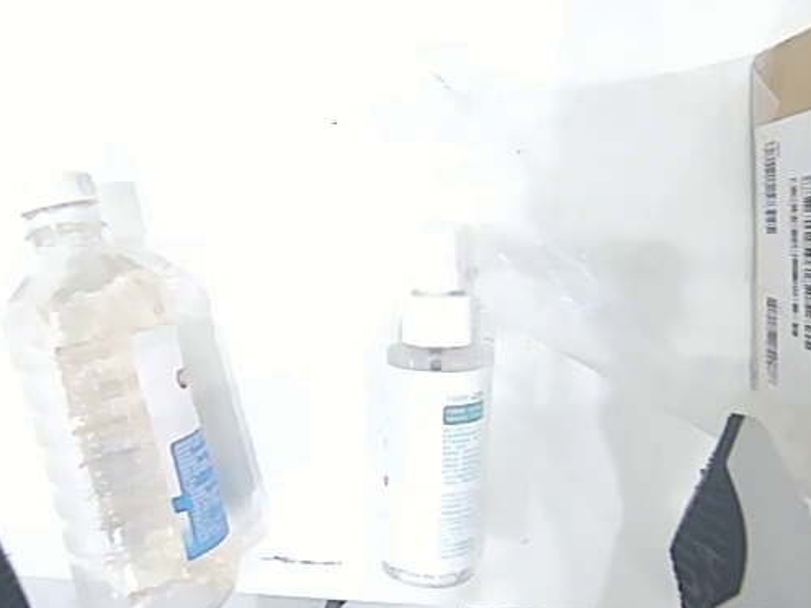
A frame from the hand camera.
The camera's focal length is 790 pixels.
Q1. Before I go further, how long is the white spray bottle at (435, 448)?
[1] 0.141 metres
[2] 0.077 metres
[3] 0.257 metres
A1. 1

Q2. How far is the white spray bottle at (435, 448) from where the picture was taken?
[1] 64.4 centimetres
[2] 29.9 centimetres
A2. 2

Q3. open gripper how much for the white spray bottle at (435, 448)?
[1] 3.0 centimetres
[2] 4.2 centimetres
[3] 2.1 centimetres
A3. 2

